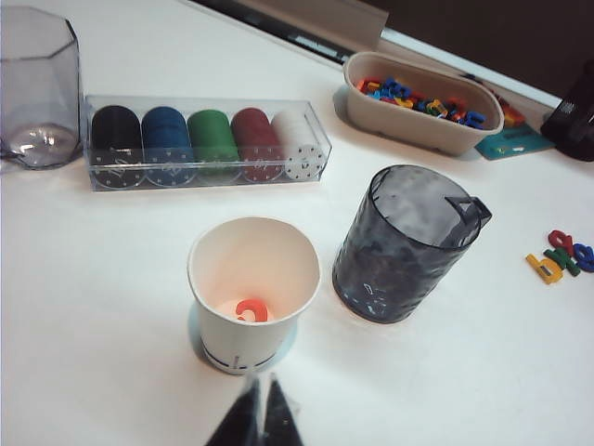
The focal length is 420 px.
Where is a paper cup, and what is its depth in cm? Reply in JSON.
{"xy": [252, 257], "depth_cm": 27.3}
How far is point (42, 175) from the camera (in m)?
0.346
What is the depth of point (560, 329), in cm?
35.7
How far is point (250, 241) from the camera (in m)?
0.263
